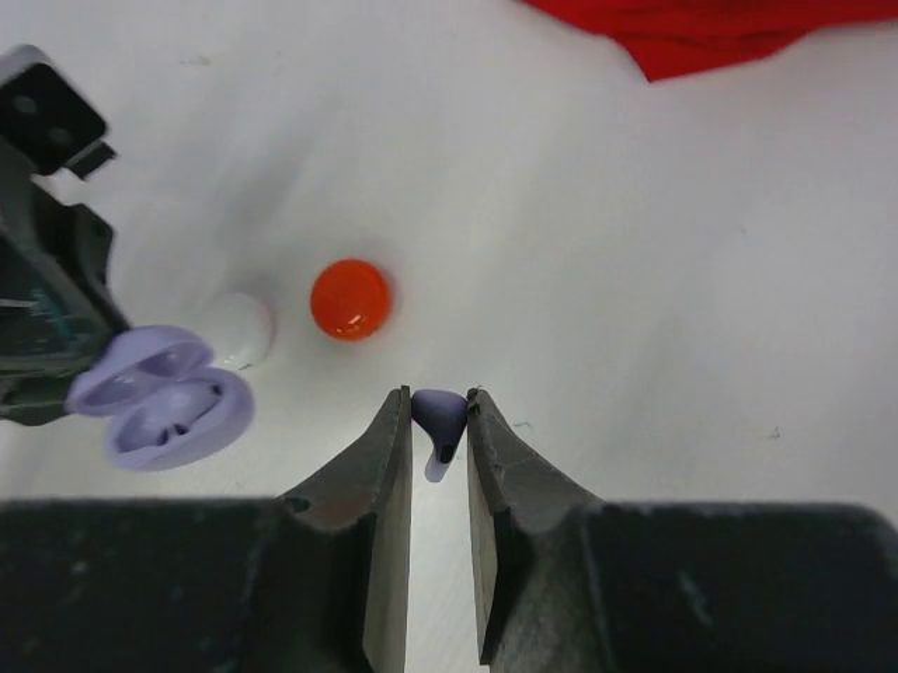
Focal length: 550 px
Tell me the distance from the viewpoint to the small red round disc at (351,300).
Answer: In this image, the depth of the small red round disc at (351,300) is roughly 31.5 centimetres.
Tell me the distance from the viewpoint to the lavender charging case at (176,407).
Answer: In this image, the depth of the lavender charging case at (176,407) is roughly 17.5 centimetres.
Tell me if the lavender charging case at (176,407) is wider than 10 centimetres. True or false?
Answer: false
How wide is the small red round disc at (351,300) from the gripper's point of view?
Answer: Measured across, the small red round disc at (351,300) comes to 4.8 centimetres.
